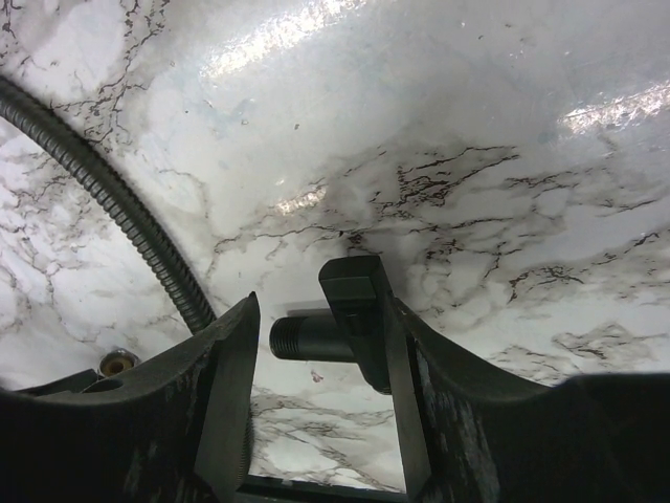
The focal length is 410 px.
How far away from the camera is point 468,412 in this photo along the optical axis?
0.06m

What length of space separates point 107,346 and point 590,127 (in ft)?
0.99

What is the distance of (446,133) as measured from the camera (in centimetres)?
13.3

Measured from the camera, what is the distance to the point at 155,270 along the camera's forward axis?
7.89 inches

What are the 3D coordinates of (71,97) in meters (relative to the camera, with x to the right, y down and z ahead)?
(-0.114, -0.066, 0.174)

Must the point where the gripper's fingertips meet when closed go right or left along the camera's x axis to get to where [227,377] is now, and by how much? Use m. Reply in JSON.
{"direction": "left", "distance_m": 0.023}

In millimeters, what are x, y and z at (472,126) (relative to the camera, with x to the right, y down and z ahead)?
(43, -40, 129)

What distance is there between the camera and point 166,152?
173 mm

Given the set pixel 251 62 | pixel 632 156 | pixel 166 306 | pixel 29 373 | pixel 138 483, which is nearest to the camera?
pixel 138 483

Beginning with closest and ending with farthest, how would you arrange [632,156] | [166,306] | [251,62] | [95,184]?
[632,156]
[251,62]
[95,184]
[166,306]

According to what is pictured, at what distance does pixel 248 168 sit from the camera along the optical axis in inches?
6.48

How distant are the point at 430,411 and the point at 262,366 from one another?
175 millimetres

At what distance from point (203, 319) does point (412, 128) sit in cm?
14.6

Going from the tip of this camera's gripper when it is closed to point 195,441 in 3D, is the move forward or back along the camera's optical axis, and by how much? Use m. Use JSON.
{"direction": "back", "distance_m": 0.066}

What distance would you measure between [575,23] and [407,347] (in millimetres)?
95

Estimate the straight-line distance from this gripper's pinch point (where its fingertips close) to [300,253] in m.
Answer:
0.04

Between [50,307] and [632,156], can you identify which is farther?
[50,307]

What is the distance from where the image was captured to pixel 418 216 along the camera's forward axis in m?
0.15

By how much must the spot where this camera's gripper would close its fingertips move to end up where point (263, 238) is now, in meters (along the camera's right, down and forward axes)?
(-0.027, -0.026, 0.033)

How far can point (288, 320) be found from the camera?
0.19 m

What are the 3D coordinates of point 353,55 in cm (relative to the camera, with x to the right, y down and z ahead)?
(0.5, -6.2, 12.9)

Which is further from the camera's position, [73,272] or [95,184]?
[73,272]

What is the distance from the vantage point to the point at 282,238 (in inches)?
7.04

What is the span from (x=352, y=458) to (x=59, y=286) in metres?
0.22

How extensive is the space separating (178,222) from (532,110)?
0.506ft

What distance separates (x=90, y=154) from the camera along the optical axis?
18.2 centimetres

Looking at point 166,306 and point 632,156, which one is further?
point 166,306
